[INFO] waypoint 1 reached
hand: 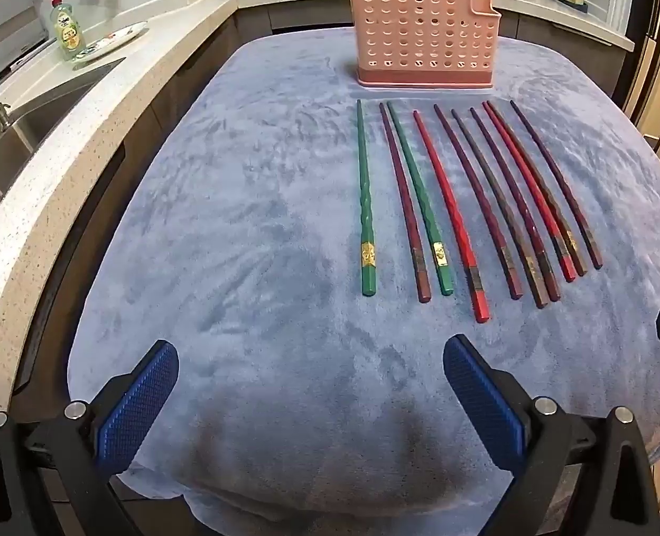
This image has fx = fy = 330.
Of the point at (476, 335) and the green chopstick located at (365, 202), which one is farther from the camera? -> green chopstick located at (365, 202)
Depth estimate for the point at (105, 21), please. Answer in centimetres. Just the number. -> 56.6
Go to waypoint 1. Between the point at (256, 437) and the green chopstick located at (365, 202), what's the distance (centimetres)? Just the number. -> 18.6
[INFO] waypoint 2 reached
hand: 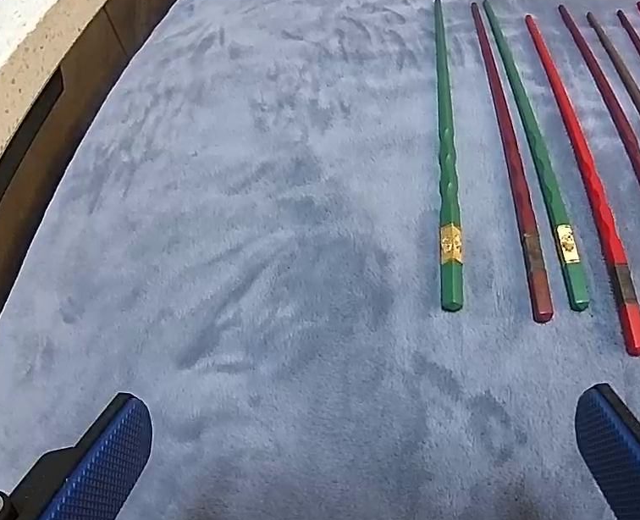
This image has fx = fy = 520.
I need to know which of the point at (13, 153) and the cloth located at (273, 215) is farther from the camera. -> point at (13, 153)
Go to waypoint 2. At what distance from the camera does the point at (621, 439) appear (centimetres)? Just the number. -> 8.5
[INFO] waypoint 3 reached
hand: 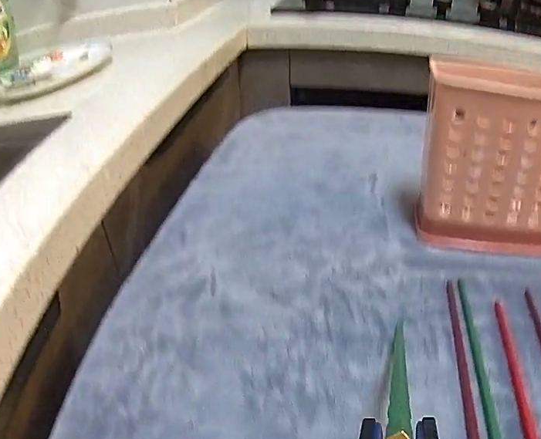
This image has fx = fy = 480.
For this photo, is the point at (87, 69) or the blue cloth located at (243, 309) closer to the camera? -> blue cloth located at (243, 309)
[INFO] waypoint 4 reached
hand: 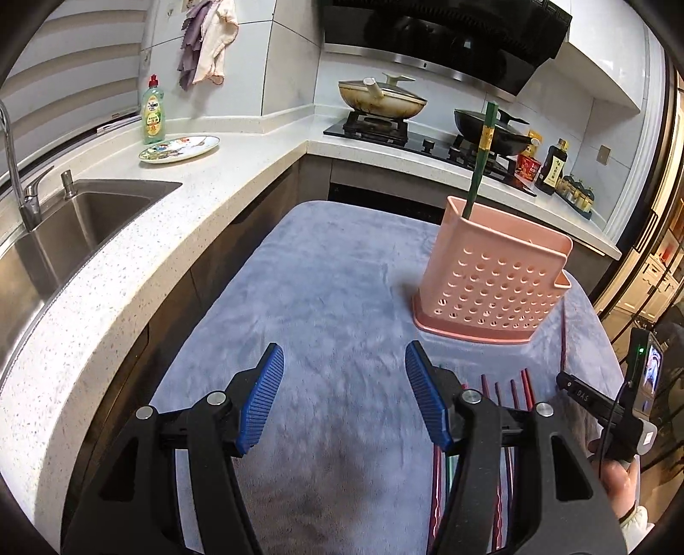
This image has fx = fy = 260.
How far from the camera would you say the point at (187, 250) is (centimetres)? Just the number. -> 26.8
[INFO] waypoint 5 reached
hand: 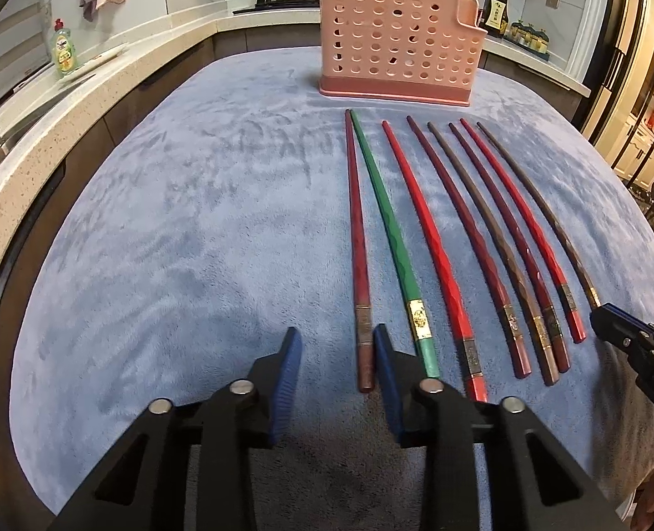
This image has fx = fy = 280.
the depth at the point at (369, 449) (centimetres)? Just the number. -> 9.6
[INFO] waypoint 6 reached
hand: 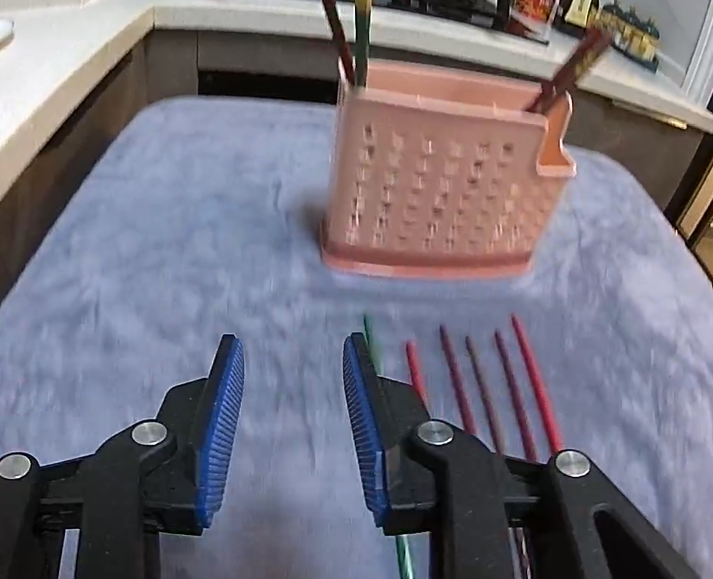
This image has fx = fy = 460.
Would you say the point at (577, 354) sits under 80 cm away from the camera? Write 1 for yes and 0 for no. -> 1
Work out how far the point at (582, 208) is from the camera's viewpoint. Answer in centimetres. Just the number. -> 48.3
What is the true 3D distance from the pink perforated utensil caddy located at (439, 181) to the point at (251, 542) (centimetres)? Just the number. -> 24.9
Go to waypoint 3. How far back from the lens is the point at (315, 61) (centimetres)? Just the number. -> 83.4
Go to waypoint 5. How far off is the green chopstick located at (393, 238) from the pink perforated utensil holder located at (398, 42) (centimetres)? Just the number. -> 22.1
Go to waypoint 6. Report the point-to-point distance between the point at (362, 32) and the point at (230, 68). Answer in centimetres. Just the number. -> 59.7
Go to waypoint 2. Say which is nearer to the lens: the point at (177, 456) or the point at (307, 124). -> point at (177, 456)
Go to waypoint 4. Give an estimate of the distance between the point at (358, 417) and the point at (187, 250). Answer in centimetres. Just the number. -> 25.6
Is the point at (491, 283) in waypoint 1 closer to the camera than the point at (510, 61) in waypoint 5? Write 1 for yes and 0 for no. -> 1
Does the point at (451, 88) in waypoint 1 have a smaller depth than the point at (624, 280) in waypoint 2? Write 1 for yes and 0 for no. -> 0
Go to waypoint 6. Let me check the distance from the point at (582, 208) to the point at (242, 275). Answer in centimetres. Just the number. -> 38.8
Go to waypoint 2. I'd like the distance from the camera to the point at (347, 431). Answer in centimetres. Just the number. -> 18.8
